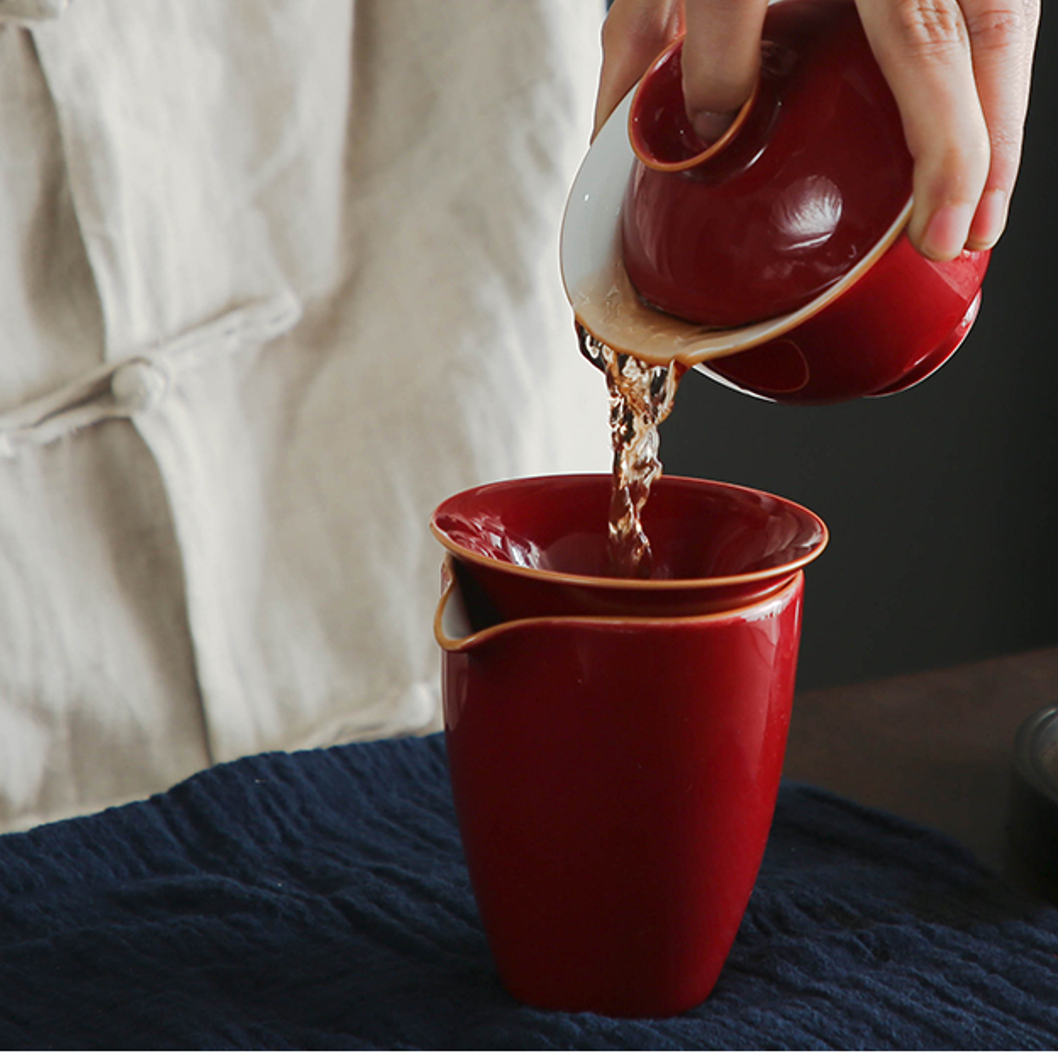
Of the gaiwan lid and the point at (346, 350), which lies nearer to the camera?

the gaiwan lid

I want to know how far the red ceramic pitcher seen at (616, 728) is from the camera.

~494 mm

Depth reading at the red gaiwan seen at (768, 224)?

~497 mm

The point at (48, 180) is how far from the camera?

~647 mm

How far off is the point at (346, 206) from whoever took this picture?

~714 mm

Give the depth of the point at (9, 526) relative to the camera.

~646 mm

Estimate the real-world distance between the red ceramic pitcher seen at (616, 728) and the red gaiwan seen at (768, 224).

~115 mm

